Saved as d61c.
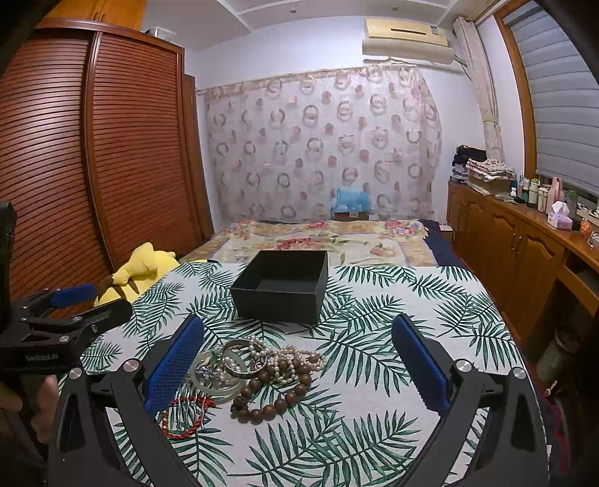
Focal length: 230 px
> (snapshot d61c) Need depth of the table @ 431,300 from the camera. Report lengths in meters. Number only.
0.33
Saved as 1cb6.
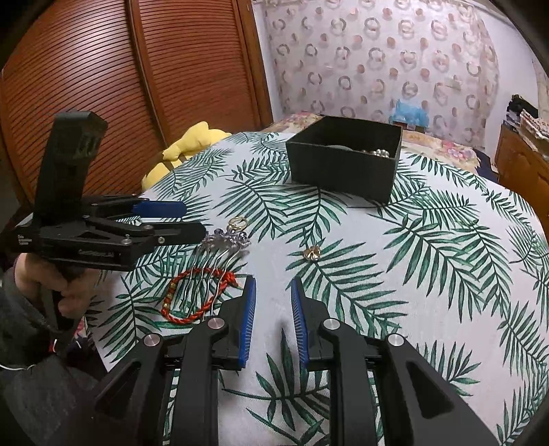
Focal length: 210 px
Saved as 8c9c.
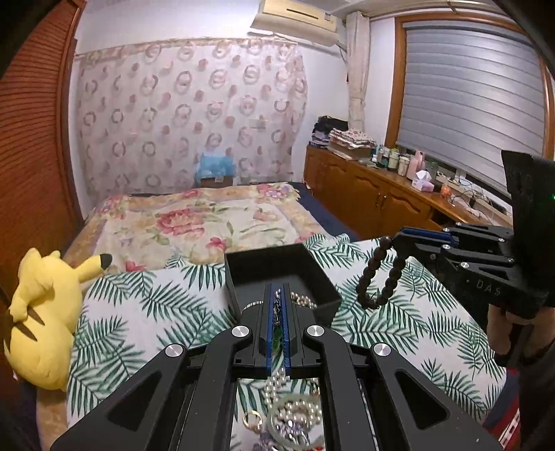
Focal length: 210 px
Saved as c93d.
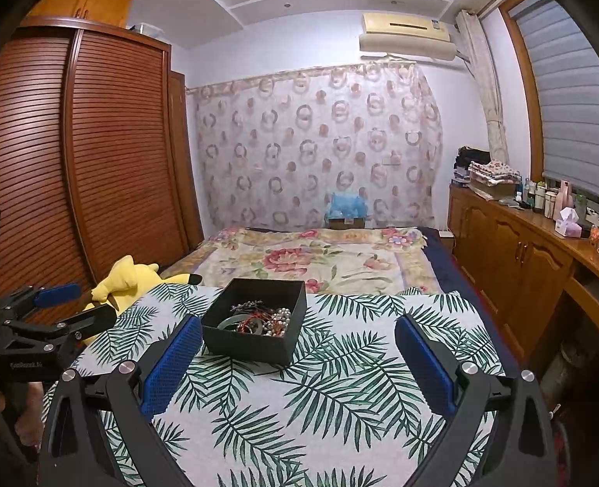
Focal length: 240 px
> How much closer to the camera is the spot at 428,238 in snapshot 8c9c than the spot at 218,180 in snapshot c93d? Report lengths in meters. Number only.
2.13
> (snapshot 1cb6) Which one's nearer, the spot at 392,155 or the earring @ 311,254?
earring @ 311,254
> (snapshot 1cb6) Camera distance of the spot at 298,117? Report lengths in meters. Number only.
1.34
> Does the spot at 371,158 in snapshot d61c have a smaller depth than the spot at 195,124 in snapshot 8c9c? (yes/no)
no
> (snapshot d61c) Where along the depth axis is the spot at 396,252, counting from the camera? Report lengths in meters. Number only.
1.11
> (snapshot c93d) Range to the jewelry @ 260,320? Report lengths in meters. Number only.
0.34
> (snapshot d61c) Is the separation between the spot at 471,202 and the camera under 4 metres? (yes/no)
yes
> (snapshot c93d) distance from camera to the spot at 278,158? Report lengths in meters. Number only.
2.09
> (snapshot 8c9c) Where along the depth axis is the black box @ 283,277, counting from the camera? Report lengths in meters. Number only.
0.36
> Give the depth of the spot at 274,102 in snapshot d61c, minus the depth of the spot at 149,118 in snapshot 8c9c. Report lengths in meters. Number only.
0.43
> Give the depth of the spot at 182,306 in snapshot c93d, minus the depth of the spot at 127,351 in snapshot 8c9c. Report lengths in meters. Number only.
0.23
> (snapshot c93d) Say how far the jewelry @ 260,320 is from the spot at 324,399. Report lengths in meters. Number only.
0.15
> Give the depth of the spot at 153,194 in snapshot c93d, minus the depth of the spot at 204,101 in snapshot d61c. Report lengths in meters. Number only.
-0.82
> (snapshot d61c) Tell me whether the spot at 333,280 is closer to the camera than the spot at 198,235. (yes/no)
yes
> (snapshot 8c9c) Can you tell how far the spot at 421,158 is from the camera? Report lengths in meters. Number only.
1.22
